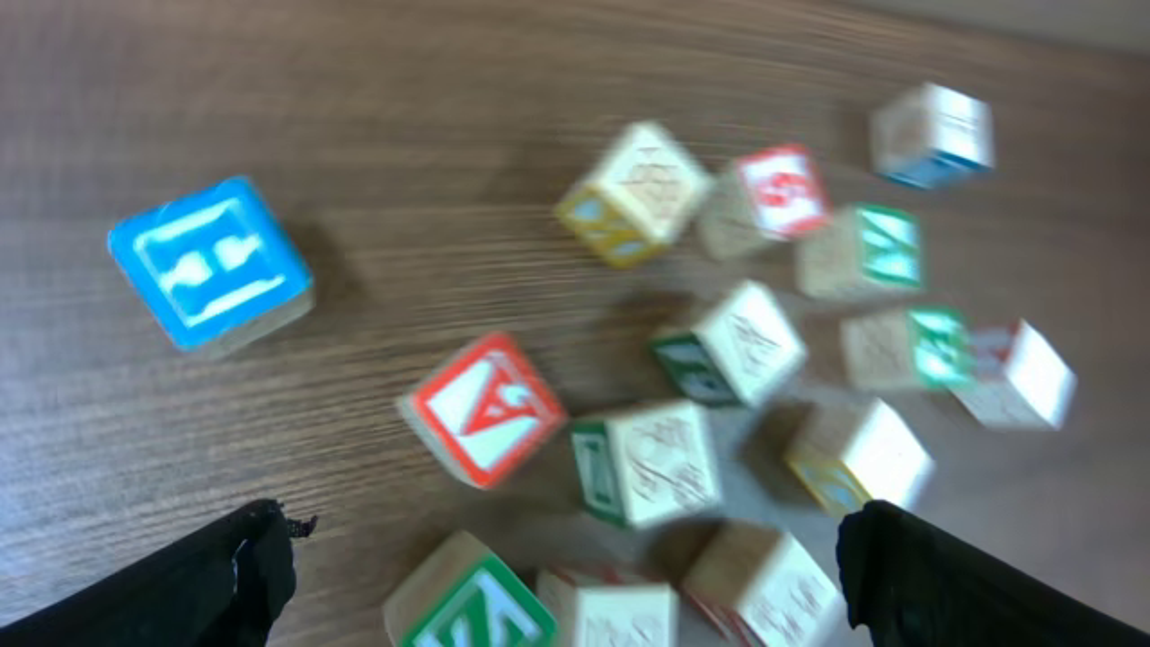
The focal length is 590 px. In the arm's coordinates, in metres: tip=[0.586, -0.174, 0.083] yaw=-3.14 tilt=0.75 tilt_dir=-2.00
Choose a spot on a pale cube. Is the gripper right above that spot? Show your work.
Pale cube: at (1016, 396)
Spot straight below the gripper: (465, 493)
Gap right in the image: about 0.219 m
Gap up in the image: about 0.037 m
Image right, in the arm's axes = (cos(yaw), sin(yaw)) = (cos(-3.14), sin(-3.14)) = (-1.000, -0.002)
Image up, in the arm's axes = (-sin(yaw), cos(yaw)) = (0.002, -1.000)
Move = gap right * image right + gap up * image up = 0.219 * (-1.000, -0.002) + 0.037 * (0.002, -1.000) = (-0.219, -0.037) m
New position = tip + move = (0.586, -0.174) + (-0.219, -0.037) = (0.367, -0.211) m
Distance to move = sqrt((-0.219)^2 + (-0.037)^2) = 0.222 m
Lined up (within 0.02 m)? 0.222 >= 0.02, so no
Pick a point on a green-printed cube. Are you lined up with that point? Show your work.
Green-printed cube: at (904, 344)
Spot straight below the gripper: (465, 493)
Gap right in the image: about 0.157 m
Gap up in the image: about 0.054 m
Image right, in the arm's axes = (cos(yaw), sin(yaw)) = (cos(-3.14), sin(-3.14)) = (-1.000, -0.002)
Image up, in the arm's axes = (-sin(yaw), cos(yaw)) = (0.002, -1.000)
Move = gap right * image right + gap up * image up = 0.157 * (-1.000, -0.002) + 0.054 * (0.002, -1.000) = (-0.157, -0.054) m
New position = tip + move = (0.586, -0.174) + (-0.157, -0.054) = (0.429, -0.228) m
Distance to move = sqrt((-0.157)^2 + (-0.054)^2) = 0.166 m
Lined up (within 0.02 m)? 0.166 >= 0.02, so no
